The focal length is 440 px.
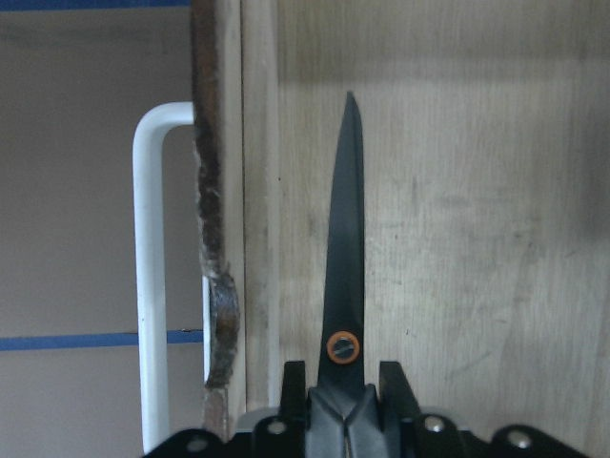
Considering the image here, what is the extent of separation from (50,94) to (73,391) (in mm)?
220

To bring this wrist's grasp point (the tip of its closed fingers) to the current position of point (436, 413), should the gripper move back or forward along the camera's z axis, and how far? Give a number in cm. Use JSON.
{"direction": "back", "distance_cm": 4.0}

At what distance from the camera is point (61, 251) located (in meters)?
0.323

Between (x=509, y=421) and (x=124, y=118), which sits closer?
(x=509, y=421)

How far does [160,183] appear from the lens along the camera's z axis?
0.187 metres

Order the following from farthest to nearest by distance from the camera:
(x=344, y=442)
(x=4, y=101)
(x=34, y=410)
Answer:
(x=34, y=410)
(x=4, y=101)
(x=344, y=442)

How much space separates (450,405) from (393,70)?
167 mm

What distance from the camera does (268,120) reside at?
18.1 cm

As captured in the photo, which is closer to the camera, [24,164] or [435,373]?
[435,373]

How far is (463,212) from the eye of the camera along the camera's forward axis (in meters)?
0.212

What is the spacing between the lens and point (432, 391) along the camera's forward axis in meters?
0.221

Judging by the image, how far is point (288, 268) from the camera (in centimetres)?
21.9

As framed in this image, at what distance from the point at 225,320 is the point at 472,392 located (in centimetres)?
13.2

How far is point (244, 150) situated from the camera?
0.571 feet

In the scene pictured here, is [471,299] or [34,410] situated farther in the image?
[34,410]

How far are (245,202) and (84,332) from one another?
0.229 m

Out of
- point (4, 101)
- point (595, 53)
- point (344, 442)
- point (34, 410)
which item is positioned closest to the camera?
point (344, 442)

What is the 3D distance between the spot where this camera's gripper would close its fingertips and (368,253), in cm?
7.4

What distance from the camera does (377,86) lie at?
0.207 meters

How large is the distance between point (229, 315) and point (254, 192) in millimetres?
49

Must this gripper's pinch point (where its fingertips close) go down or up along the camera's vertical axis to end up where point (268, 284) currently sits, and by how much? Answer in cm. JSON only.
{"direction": "up", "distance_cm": 3.5}

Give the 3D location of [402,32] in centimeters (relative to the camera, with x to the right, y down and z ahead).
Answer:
(4.3, -9.0, 20.4)

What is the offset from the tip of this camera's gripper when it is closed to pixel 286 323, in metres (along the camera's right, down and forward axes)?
(-0.023, -0.010, 0.061)

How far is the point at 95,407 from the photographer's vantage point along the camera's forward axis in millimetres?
337

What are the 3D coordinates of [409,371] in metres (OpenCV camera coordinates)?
(0.050, 0.072, 0.221)

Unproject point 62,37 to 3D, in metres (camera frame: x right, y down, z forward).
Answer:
(-0.172, -0.133, 0.307)

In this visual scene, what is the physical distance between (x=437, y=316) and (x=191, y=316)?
0.192 metres
